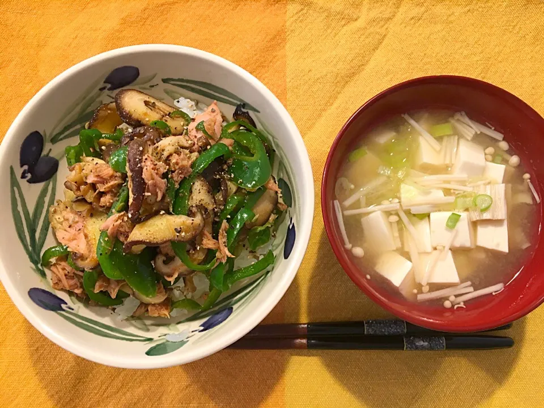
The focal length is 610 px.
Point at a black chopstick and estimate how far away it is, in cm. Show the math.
Location: (378, 342)
Edge pixels: (229, 347), (512, 342)
Span in the image = sqrt((512 - 229)**2 + (347 - 342)**2) = 283 px
Actual span ~ 15.4 cm
Distance from the camera = focal length * actual span / span in the image = 610 * 15.4 / 283 = 33.2 cm
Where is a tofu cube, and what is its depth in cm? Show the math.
Location: (396, 271)
Edge pixels: (381, 254), (411, 287)
Span in the image = sqrt((411 - 381)**2 + (287 - 254)**2) = 45 px
Actual span ~ 2.4 cm
Distance from the camera = focal length * actual span / span in the image = 610 * 2.4 / 45 = 32.5 cm
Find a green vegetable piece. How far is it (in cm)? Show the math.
Location: (107, 243)
Edge pixels: (105, 275), (124, 184)
Span in the image = sqrt((124 - 105)**2 + (275 - 184)**2) = 93 px
Actual span ~ 4.1 cm
Distance from the camera = focal length * actual span / span in the image = 610 * 4.1 / 93 = 26.9 cm
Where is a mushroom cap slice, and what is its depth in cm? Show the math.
Location: (165, 230)
Edge pixels: (127, 239), (203, 221)
Span in the image = sqrt((203 - 127)**2 + (239 - 221)**2) = 78 px
Actual span ~ 3.4 cm
Distance from the camera = focal length * actual span / span in the image = 610 * 3.4 / 78 = 26.6 cm
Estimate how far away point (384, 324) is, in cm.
33.4
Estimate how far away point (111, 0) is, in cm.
35.9
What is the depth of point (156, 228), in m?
0.266
